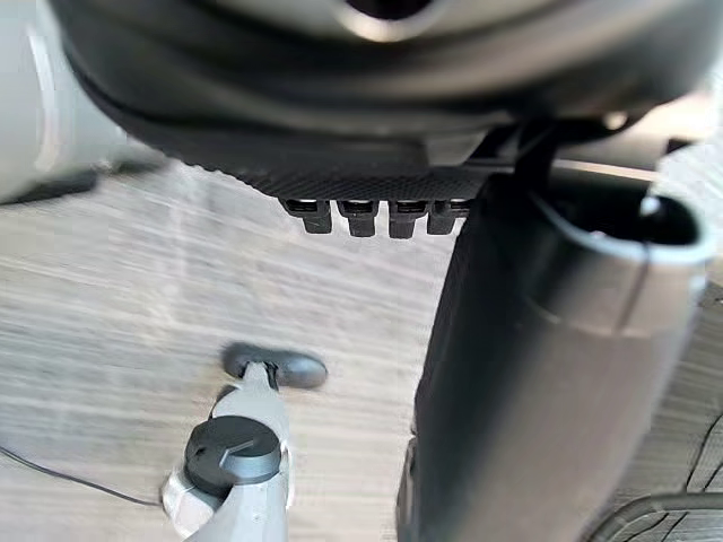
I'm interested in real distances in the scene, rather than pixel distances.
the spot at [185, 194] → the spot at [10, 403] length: 428 mm
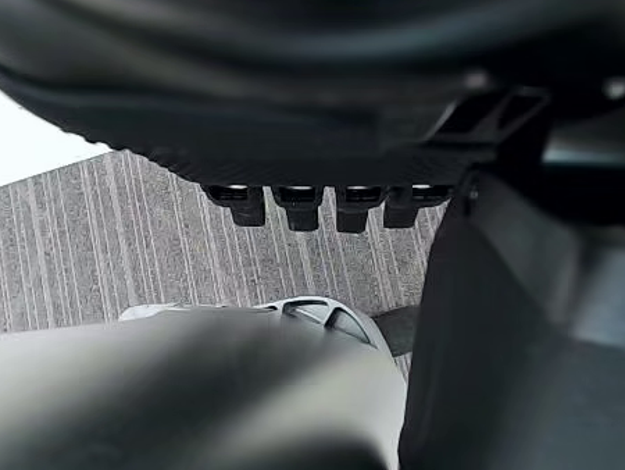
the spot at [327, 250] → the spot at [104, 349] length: 574 mm
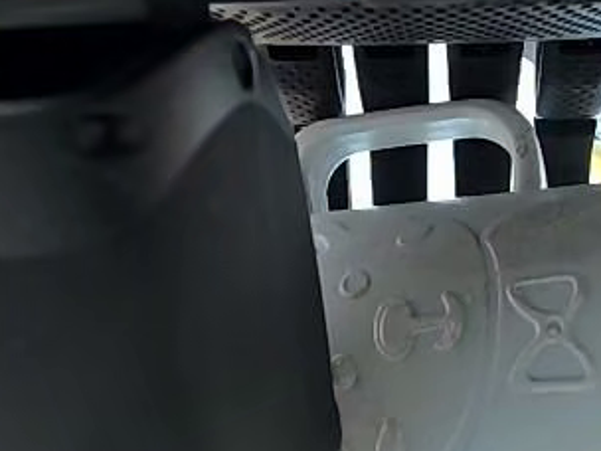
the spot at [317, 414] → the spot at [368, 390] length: 14 mm
